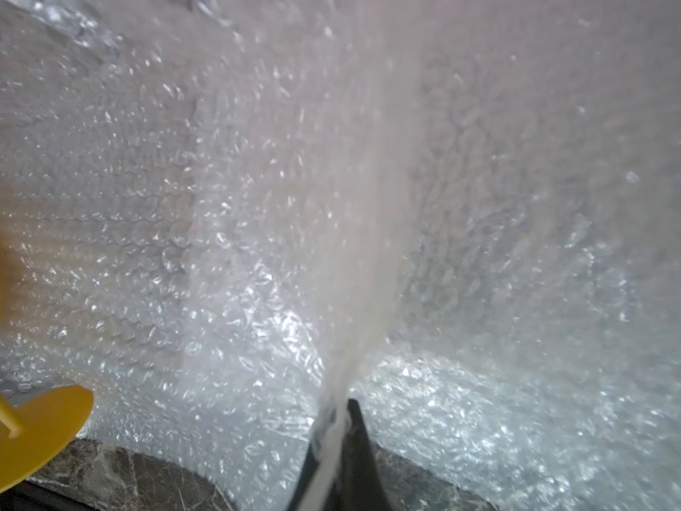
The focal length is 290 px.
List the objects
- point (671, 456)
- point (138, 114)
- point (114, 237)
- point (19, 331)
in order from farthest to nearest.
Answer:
point (19, 331) > point (114, 237) > point (138, 114) > point (671, 456)

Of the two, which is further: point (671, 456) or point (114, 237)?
point (114, 237)

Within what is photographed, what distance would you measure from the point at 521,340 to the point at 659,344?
4.4 centimetres

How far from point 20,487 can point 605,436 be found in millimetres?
471

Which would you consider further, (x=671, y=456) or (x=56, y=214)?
(x=56, y=214)

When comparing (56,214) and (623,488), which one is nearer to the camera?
(623,488)

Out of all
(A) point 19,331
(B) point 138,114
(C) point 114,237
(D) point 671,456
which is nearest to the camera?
(D) point 671,456

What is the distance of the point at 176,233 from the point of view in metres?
0.139

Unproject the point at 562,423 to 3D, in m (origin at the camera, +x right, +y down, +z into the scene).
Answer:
(0.091, 0.064, 0.118)

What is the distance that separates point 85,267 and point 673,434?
0.959 feet

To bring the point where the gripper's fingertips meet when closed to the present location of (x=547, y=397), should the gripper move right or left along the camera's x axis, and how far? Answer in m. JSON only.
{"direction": "right", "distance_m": 0.085}

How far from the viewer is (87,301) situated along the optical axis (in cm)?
18.4

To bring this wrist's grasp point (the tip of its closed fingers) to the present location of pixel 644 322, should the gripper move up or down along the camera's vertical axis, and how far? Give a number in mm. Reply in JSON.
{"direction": "up", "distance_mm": 27}

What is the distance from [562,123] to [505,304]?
0.220 feet

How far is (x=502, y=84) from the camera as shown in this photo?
0.109 m

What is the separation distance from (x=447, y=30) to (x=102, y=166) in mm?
179

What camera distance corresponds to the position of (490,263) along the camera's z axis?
118 millimetres

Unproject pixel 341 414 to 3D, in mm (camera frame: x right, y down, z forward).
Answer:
(0, 45, 87)

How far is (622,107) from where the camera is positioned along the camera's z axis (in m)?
0.102

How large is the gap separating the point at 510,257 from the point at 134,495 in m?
0.324

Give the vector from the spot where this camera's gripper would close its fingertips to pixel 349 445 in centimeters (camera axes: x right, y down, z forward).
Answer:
(0.2, -0.5, -2.2)

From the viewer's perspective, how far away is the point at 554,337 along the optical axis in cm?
11.5

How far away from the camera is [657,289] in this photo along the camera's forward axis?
0.341 ft

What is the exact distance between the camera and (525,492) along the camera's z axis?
131mm

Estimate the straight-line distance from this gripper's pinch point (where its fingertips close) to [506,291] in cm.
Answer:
8.1

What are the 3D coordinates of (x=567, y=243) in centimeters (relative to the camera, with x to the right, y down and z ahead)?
(8.7, -0.4, 11.0)

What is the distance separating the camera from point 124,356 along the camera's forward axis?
0.191 metres
